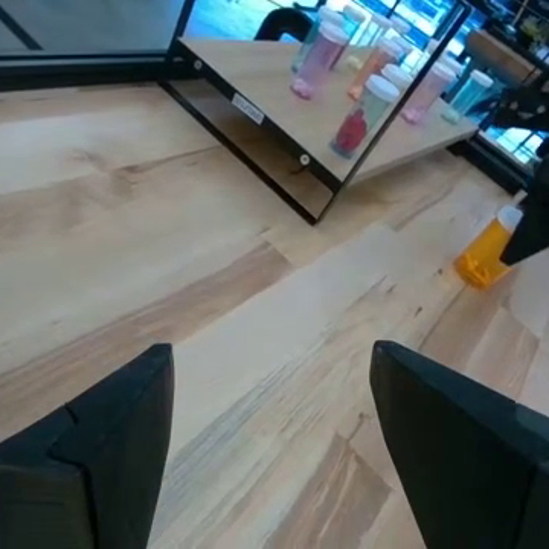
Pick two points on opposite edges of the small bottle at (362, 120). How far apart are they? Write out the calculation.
Actual size ≈ 6.4 cm
Endpoints: (342, 156), (386, 81)
Size in pixels = √((386 - 342)² + (156 - 81)²) = 87 px
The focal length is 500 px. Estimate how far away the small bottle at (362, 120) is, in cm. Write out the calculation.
Depth = focal length × actual size / size in pixels = 500 × 6.4 / 87 = 36.8 cm
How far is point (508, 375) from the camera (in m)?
0.375
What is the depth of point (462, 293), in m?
0.431
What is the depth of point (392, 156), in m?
0.457
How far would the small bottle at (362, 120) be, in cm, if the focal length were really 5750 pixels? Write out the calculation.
Depth = focal length × actual size / size in pixels = 5750 × 6.4 / 87 = 423.0 cm
